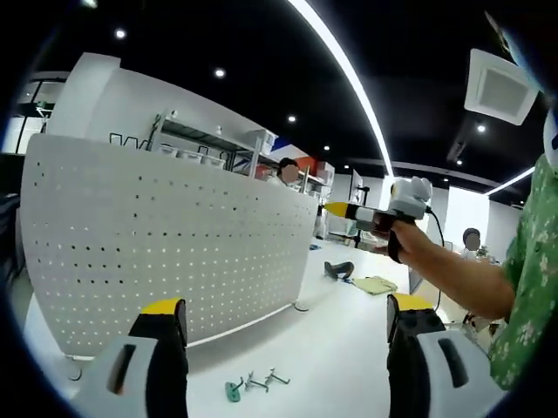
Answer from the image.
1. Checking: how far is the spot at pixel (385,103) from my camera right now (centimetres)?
220.6 centimetres
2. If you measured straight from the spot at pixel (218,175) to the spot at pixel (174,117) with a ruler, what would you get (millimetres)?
2012 millimetres
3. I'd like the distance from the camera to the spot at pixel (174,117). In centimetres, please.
161.2 centimetres
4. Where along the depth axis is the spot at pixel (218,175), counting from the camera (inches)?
11.6 inches
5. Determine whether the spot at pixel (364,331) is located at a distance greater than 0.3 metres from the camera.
yes
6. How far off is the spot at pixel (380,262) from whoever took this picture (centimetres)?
139.9 centimetres
